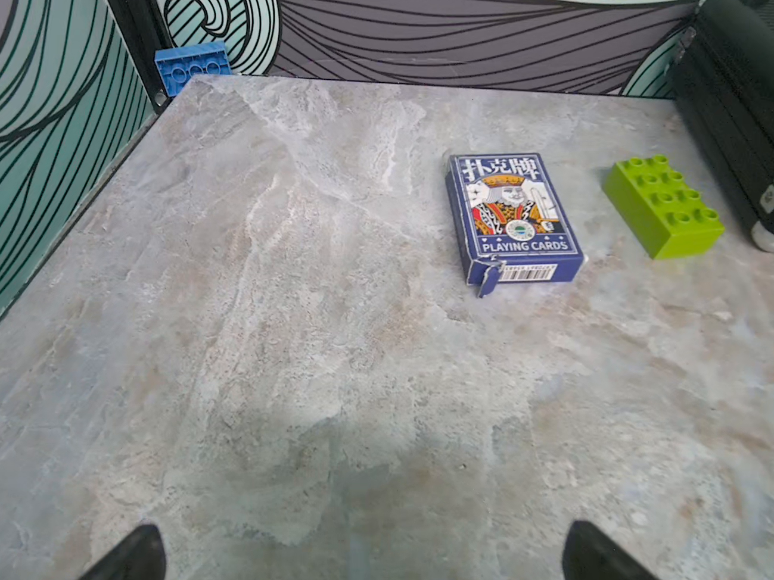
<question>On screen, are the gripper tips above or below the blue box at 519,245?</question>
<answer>below</answer>
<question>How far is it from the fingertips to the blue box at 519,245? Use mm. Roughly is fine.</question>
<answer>175</answer>
